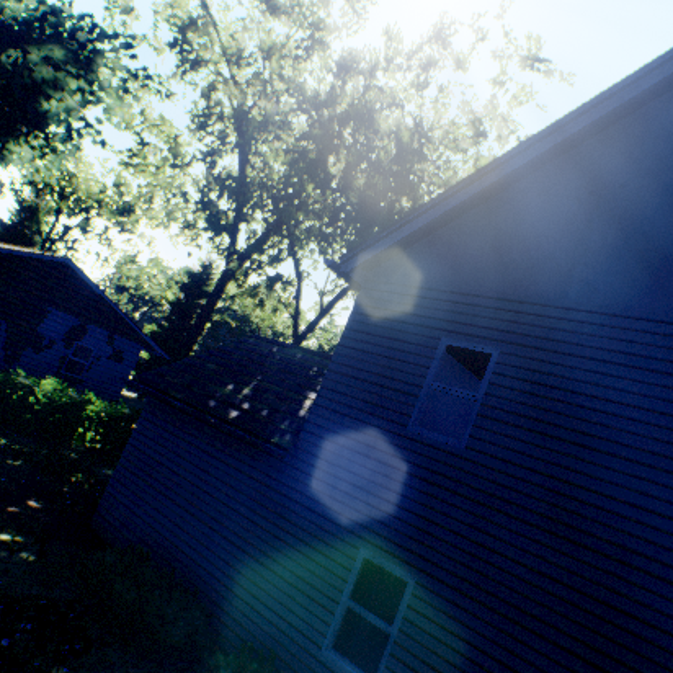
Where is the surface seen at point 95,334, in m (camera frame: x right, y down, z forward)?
(-11.21, -0.02, 25.52)

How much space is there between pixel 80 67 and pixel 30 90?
296cm

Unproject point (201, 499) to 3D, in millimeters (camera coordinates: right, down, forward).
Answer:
(-2596, 3202, 10256)

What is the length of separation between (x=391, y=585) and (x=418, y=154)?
68.7ft

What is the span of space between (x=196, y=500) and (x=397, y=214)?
58.9 feet

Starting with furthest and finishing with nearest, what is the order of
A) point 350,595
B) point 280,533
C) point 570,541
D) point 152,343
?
point 152,343 → point 280,533 → point 350,595 → point 570,541

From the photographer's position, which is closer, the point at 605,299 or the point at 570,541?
the point at 570,541

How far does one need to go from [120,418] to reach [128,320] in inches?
243

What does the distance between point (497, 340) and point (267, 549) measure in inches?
204

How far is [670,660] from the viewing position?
5.05 m

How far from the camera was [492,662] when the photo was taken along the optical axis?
606cm

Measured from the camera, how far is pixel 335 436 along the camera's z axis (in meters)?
8.87

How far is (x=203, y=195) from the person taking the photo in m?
28.5

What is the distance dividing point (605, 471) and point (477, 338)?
268 cm

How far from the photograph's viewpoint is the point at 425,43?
25.5 m

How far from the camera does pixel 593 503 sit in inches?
239

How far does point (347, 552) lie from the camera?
7864 mm

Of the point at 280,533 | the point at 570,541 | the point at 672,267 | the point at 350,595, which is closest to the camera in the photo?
the point at 570,541

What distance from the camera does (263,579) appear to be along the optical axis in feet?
28.3

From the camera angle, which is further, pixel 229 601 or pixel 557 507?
pixel 229 601

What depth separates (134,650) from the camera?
25.1 ft

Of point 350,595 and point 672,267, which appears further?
point 350,595

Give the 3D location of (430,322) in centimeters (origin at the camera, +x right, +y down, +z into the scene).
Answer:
(158, -21, 861)
